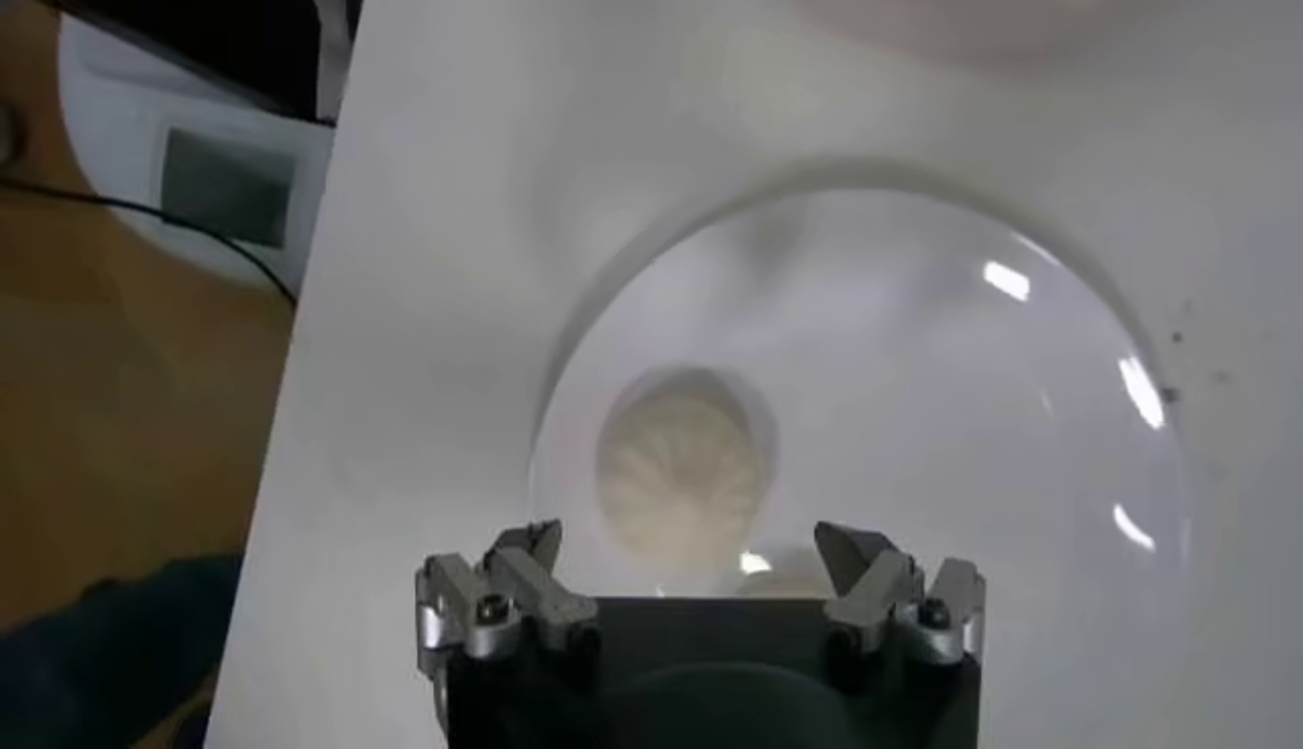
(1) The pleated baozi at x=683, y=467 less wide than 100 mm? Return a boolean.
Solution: true
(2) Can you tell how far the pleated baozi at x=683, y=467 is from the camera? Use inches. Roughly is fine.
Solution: Approximately 13 in.
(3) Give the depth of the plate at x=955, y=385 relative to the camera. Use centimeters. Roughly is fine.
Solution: The depth is 34 cm.
